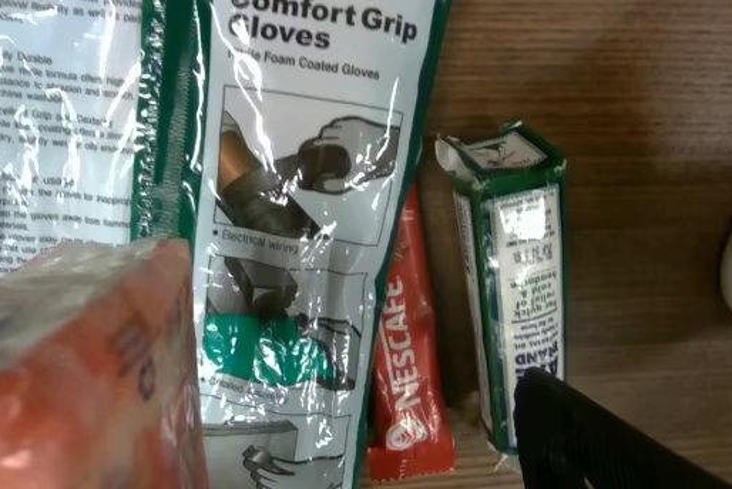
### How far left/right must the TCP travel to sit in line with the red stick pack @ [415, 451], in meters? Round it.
right 0.04 meters

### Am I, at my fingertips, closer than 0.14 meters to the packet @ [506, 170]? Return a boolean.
true

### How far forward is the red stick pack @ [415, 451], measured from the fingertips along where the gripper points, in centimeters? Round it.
around 4 centimeters

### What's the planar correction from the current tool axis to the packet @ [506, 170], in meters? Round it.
right 0.05 meters, up 0.03 meters

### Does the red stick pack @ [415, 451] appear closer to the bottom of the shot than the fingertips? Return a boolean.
true

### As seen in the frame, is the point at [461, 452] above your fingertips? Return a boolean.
false

